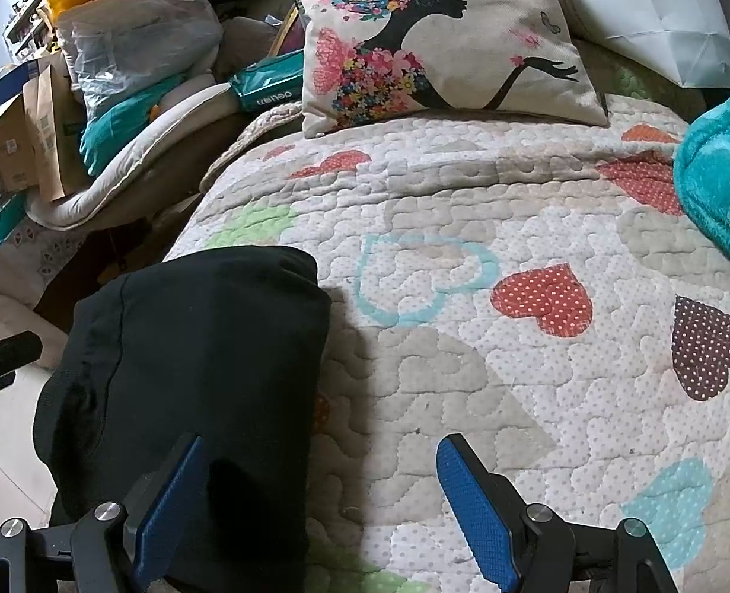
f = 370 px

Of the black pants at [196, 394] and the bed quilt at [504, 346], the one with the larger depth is the bed quilt.
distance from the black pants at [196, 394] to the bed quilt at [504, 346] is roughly 15.6 centimetres
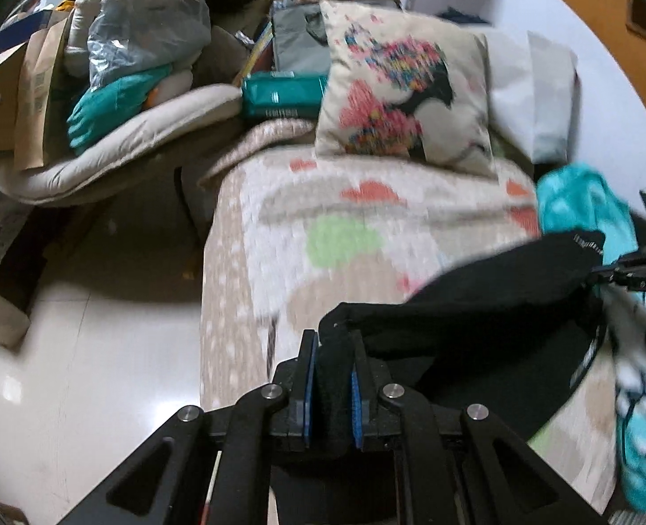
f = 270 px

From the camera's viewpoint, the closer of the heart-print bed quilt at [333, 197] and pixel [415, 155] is the heart-print bed quilt at [333, 197].
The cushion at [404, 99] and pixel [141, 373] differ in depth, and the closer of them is the cushion at [404, 99].
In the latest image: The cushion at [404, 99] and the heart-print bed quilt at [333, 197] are 22.4 centimetres apart.
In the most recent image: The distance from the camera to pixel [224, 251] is 33.1 centimetres.
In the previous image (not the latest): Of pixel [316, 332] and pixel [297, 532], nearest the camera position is pixel [297, 532].
